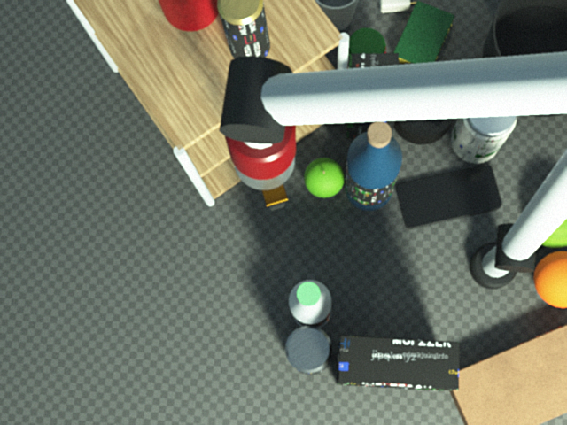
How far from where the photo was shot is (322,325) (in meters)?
1.337

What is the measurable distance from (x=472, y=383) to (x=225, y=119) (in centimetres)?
74.5

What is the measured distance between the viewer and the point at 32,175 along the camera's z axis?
1.429m

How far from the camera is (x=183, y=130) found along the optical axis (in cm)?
111.4

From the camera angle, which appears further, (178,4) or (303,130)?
(303,130)

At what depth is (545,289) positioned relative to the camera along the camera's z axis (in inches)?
50.82

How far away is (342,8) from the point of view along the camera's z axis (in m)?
1.341

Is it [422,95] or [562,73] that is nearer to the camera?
[562,73]

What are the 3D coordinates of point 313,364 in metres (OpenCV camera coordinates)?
(0.042, 0.213, 1.224)

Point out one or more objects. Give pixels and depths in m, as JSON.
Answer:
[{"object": "sponge", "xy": [423, 34], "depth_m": 1.412}, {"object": "can", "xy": [244, 27], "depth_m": 1.007}, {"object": "bottle", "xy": [372, 167], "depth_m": 1.179}, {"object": "phone", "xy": [448, 197], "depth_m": 1.378}]

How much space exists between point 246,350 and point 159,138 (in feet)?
1.226

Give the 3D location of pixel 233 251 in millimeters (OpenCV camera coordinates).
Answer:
(-79, 63, 1386)

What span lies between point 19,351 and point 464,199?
0.739 m

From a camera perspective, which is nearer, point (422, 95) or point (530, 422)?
point (422, 95)

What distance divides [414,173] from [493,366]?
32.4 cm

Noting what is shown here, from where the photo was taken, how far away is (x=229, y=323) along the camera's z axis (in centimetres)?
136.3

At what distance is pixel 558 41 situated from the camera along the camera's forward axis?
1426mm

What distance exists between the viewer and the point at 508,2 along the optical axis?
1.374 meters
